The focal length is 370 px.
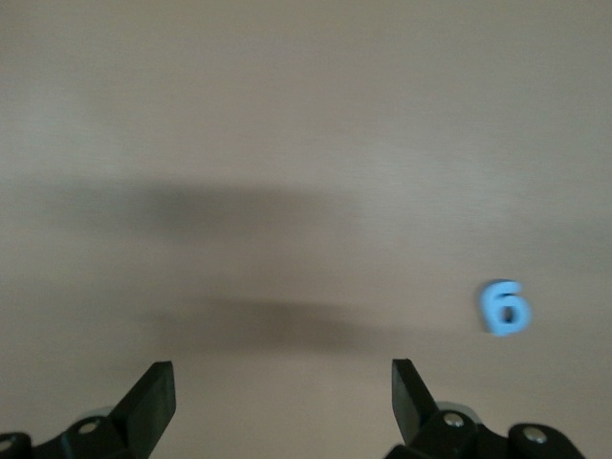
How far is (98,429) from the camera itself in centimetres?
10.2

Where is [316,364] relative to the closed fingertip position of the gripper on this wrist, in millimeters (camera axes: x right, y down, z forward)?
(17, 27, 76)

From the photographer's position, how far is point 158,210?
0.234 metres

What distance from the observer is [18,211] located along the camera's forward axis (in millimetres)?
236

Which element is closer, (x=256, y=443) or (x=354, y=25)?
(x=354, y=25)

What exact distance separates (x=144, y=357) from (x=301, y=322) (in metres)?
0.106

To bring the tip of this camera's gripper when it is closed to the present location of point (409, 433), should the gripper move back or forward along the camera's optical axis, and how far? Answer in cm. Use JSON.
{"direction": "back", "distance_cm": 4.4}

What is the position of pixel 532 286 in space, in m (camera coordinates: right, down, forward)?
(0.142, 0.035, 0.232)

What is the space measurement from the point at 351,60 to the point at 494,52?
0.086m

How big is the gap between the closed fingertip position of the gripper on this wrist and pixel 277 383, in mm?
88

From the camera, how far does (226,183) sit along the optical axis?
0.759 ft

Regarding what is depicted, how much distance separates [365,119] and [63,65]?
0.624 feet

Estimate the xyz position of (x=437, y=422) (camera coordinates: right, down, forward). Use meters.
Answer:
(0.036, 0.054, 0.103)

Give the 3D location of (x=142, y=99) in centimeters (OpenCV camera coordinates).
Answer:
(-10.3, -8.1, 22.8)

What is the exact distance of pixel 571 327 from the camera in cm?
23.4

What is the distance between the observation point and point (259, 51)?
0.735 ft

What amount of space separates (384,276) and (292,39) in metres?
0.157

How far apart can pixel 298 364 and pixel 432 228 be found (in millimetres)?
122

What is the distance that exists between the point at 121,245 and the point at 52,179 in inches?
2.39

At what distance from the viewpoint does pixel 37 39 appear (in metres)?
0.227

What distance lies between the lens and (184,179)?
232 mm

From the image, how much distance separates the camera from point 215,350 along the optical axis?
0.241 meters

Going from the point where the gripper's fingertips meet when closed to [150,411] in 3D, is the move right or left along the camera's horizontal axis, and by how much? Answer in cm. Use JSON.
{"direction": "left", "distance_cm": 4.3}
